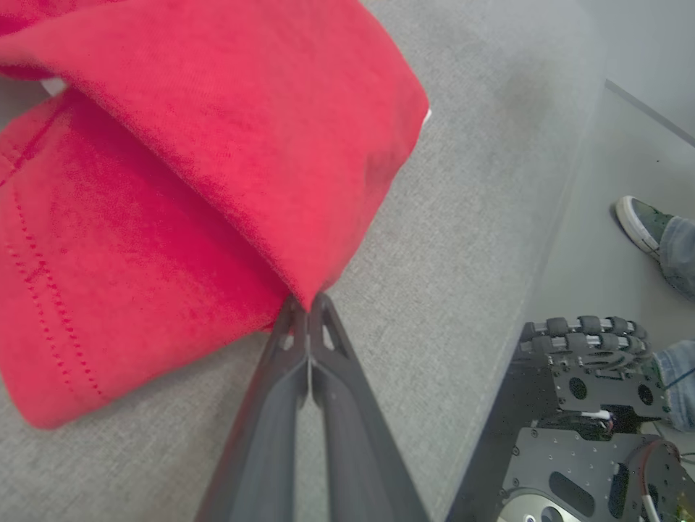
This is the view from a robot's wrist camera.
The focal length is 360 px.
[INFO] pixel (x=352, y=285) to pixel (x=22, y=440) dist (cm): 12.2
[INFO] pixel (x=465, y=359) → pixel (x=311, y=447) length (cm): 8.1
[INFO] distance camera to pixel (x=22, y=440) (cm): 8.8
[INFO] pixel (x=568, y=109) z-depth (cm): 29.0
[INFO] pixel (x=420, y=449)/pixel (x=410, y=261) closer to camera: pixel (x=420, y=449)
